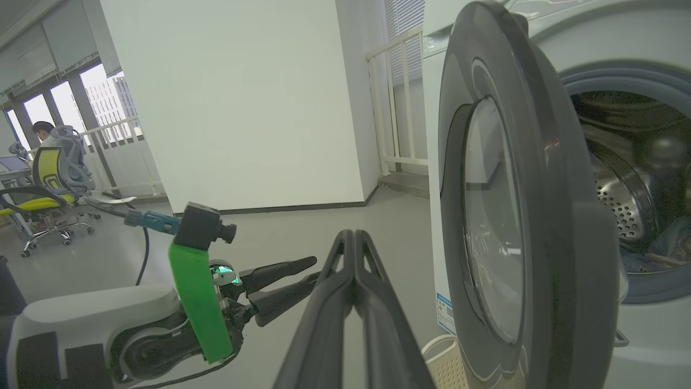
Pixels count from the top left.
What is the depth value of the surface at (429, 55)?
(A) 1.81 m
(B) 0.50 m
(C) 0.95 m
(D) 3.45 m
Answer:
B
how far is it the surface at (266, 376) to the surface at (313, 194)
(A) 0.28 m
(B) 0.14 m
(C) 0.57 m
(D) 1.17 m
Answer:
D
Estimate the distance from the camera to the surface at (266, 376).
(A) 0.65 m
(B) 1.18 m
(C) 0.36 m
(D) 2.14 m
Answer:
A
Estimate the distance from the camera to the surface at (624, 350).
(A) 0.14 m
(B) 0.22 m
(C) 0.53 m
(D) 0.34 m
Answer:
D
